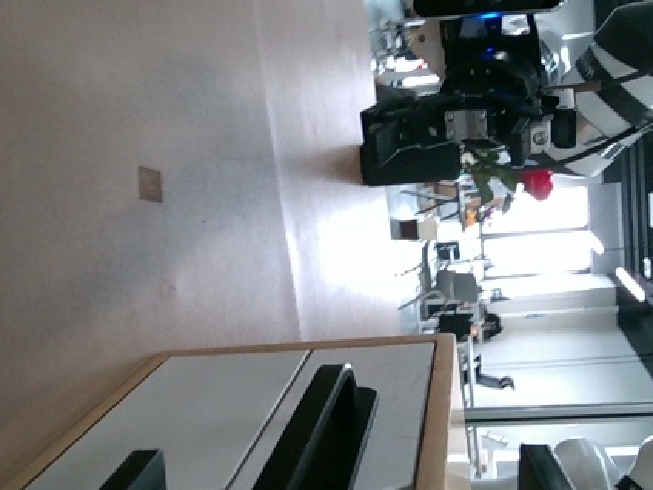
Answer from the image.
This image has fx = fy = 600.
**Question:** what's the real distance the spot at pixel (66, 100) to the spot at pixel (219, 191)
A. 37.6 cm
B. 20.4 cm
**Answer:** B. 20.4 cm

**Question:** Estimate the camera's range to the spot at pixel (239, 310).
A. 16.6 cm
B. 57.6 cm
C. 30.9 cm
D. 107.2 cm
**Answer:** B. 57.6 cm

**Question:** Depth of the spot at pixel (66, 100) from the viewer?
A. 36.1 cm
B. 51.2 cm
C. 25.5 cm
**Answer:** A. 36.1 cm

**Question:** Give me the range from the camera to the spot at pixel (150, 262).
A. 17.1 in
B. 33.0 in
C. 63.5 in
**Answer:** A. 17.1 in

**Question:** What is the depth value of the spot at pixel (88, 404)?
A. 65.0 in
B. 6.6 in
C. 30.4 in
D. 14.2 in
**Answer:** D. 14.2 in

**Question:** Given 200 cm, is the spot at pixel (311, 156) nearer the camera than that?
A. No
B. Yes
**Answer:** B. Yes

